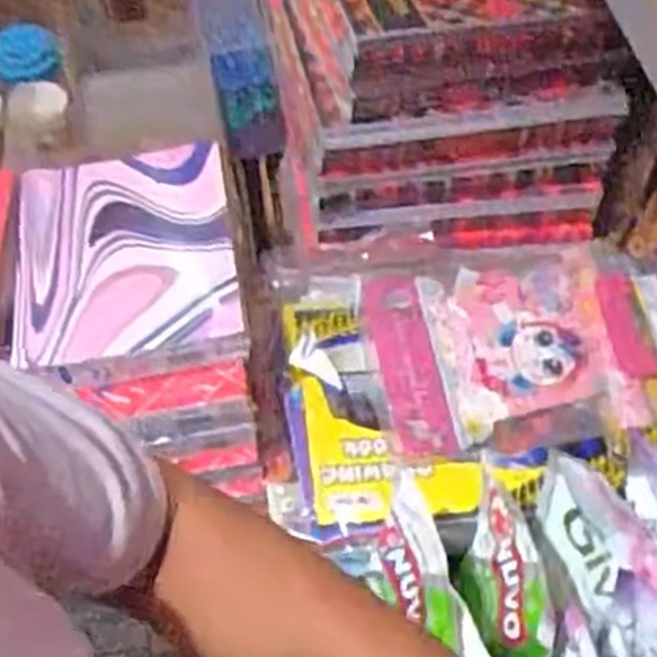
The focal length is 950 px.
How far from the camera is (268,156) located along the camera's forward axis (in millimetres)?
965

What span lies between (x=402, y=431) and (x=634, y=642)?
9.22 inches

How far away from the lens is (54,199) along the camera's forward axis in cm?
75.3

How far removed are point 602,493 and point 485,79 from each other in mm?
320

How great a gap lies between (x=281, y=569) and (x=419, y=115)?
0.389 metres

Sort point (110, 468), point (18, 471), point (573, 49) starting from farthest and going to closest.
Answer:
point (573, 49) > point (110, 468) > point (18, 471)

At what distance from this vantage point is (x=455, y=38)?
2.249 ft

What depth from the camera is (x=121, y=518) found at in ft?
1.430

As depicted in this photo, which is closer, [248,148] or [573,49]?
[573,49]

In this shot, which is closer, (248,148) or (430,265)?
(430,265)

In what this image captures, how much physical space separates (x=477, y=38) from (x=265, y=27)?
0.298m

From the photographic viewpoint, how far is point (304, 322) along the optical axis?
0.776 meters

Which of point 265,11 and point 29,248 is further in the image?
point 265,11

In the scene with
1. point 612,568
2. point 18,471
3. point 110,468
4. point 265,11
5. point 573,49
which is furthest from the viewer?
point 265,11

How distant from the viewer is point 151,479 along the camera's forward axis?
1.525 ft

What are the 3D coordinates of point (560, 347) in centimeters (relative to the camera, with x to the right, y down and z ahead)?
(18.5, 1.5, 74.7)

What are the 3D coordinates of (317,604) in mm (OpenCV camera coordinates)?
(-5, 135, 454)

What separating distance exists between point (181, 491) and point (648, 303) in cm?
45.7

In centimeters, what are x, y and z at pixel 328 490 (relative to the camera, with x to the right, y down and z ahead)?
(0.0, 12.0, 69.9)

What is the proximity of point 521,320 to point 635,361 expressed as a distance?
0.096 meters

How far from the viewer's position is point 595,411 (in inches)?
28.36

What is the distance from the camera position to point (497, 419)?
72.4 cm

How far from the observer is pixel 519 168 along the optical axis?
2.511 feet
